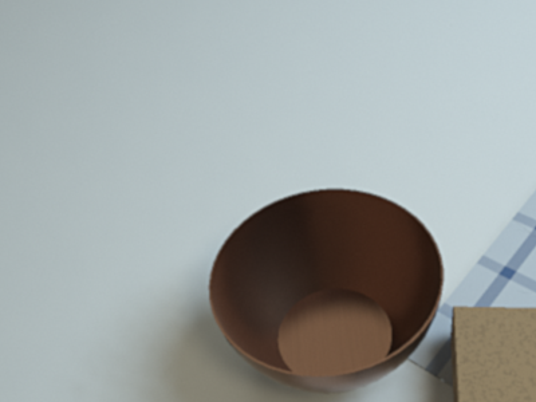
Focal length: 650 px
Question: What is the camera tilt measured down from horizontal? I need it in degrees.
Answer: 44

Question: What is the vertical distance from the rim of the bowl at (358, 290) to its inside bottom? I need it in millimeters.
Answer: 66

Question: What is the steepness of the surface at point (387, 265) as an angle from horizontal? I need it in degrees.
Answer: 60

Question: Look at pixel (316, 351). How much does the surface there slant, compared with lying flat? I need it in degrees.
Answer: 0

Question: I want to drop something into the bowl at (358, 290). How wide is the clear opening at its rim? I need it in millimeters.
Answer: 132

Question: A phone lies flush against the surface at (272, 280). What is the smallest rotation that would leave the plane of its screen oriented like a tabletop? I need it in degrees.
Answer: 59

